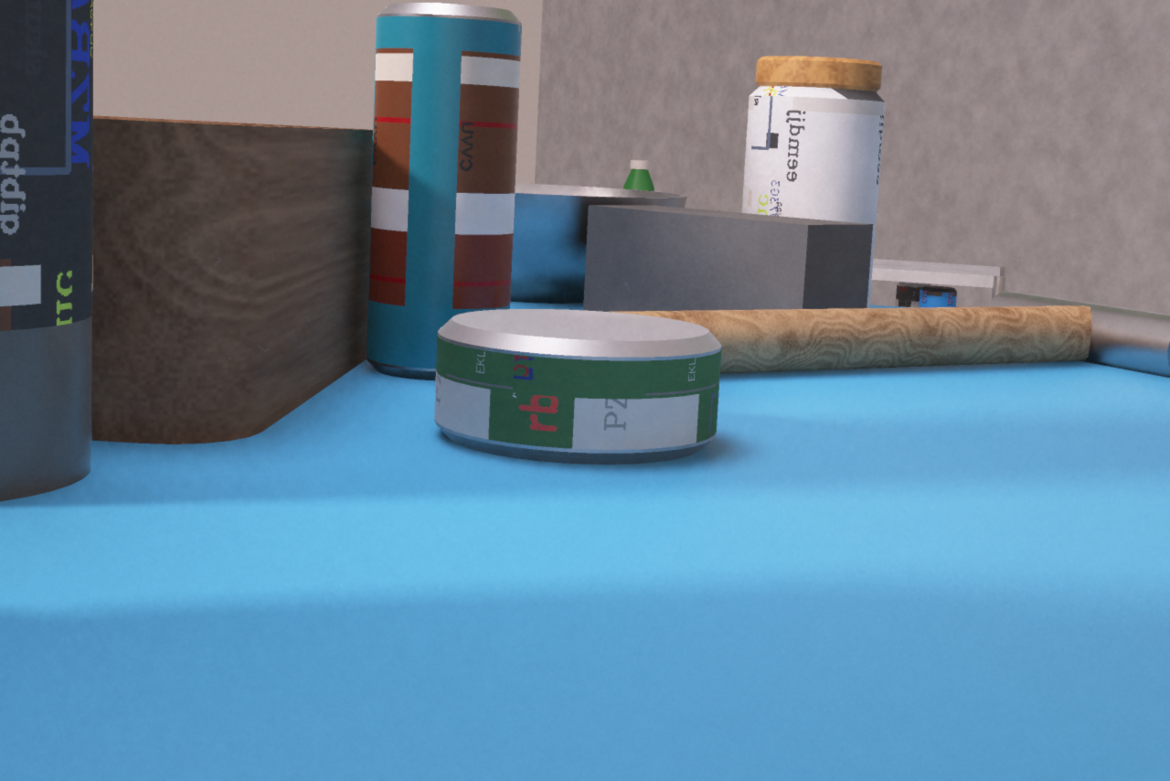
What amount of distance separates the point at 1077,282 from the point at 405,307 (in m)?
3.374

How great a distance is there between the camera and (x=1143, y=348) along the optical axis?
27.81 inches

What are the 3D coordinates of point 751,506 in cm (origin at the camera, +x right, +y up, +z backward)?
(4.2, -2.9, -41.8)

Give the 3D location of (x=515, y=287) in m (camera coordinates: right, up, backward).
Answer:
(-0.037, 0.054, -0.870)

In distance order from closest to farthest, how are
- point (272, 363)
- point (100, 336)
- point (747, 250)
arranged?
point (100, 336) < point (272, 363) < point (747, 250)

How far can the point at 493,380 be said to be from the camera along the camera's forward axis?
46.0 cm

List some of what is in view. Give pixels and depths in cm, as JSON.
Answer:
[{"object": "can", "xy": [440, 176], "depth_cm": 58.3}]

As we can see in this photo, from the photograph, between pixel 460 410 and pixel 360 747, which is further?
pixel 460 410

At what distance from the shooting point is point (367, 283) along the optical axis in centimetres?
63.7

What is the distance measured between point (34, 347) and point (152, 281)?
7.0 cm

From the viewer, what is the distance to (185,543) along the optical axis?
13.94 inches

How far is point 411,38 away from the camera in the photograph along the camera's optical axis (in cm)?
57.8

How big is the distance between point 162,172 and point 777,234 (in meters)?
0.361

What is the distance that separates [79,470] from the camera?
0.409m

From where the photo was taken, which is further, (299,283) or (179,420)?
(299,283)

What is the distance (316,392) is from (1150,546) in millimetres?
280

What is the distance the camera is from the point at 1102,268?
3.679 m

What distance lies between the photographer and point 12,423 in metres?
0.383
